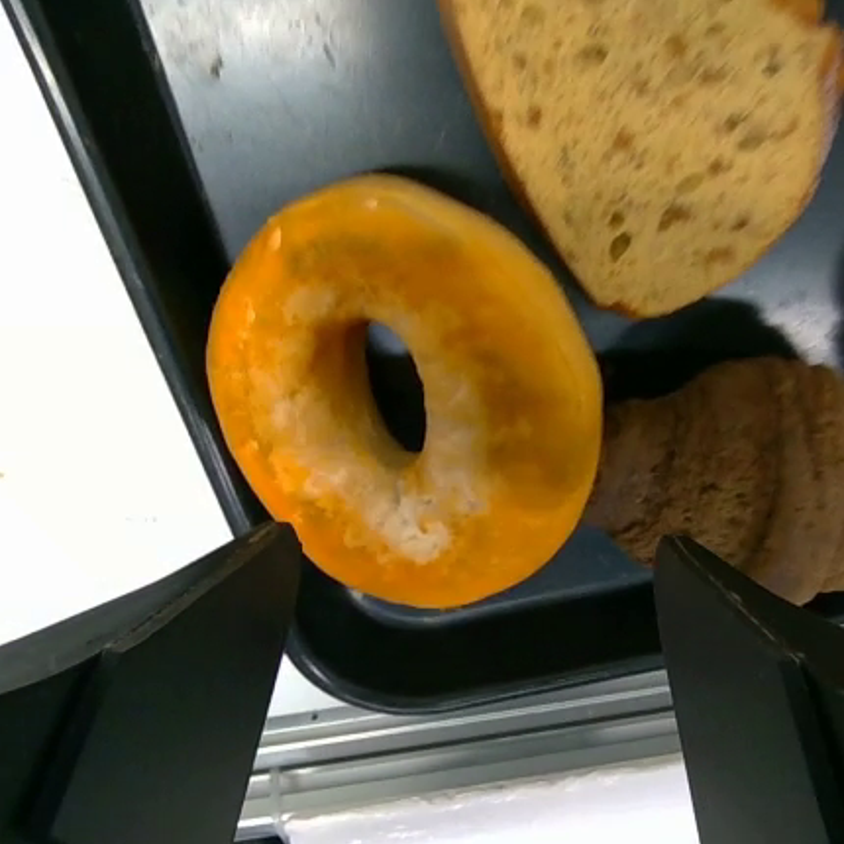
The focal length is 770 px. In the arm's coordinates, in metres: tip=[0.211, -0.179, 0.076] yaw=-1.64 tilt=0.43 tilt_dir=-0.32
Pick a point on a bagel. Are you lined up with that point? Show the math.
Bagel: at (444, 525)
Spot straight below the gripper: (465, 497)
Offset right in the picture ≈ -0.004 m
Offset up in the picture ≈ -0.008 m
Picture right, in the arm's axes = (cos(yaw), sin(yaw)) = (cos(-1.64), sin(-1.64)) = (-0.069, -0.998)
Picture up, in the arm's axes = (-sin(yaw), cos(yaw)) = (0.998, -0.069)
Move = offset right × picture right + offset up × picture up = -0.004 × (-0.069, -0.998) + (-0.008) × (0.998, -0.069) = (-0.008, 0.005) m
New position = tip + move = (0.211, -0.179) + (-0.008, 0.005) = (0.203, -0.174) m
Distance to move = √((-0.008)² + 0.005²) = 0.009 m
Lined up (within 0.02 m)? 0.009 < 0.02, so yes
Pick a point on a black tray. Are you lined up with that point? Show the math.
Black tray: at (212, 99)
Spot straight below the gripper: (465, 497)
Offset right in the picture ≈ -0.051 m
Offset up in the picture ≈ 0.077 m
Picture right, in the arm's axes = (cos(yaw), sin(yaw)) = (cos(-1.64), sin(-1.64)) = (-0.069, -0.998)
Picture up, in the arm's axes = (-sin(yaw), cos(yaw)) = (0.998, -0.069)
Move = offset right × picture right + offset up × picture up = -0.051 × (-0.069, -0.998) + 0.077 × (0.998, -0.069) = (0.080, 0.046) m
New position = tip + move = (0.211, -0.179) + (0.080, 0.046) = (0.291, -0.133) m
Distance to move = √(0.080² + 0.046²) = 0.092 m
Lined up (within 0.02 m)? 0.092 ≥ 0.02, so no
